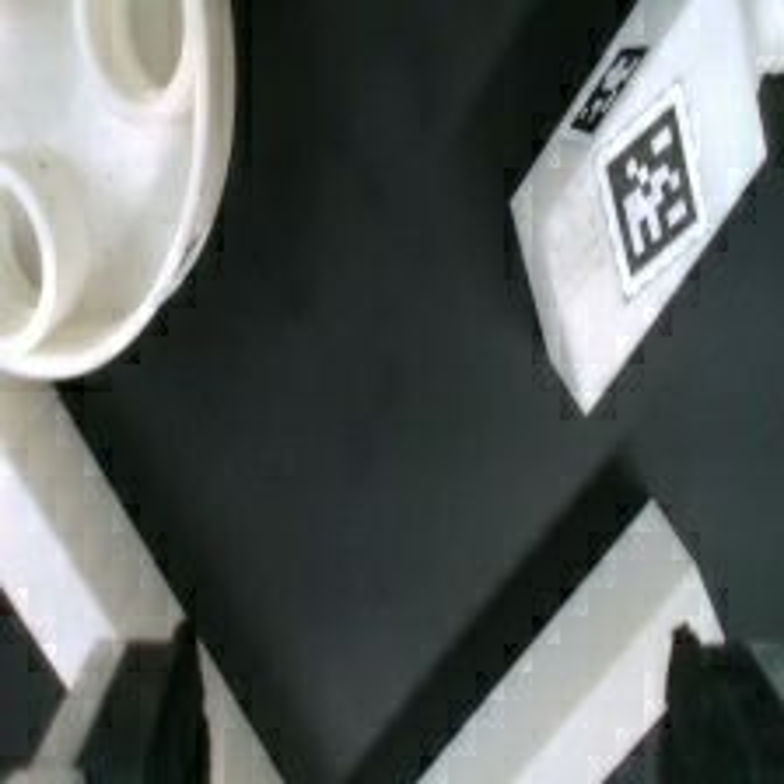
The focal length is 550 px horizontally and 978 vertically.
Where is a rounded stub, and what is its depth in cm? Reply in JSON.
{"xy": [141, 54], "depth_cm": 16.6}
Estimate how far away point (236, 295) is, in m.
0.188
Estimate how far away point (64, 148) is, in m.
0.168
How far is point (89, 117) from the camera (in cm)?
16.7
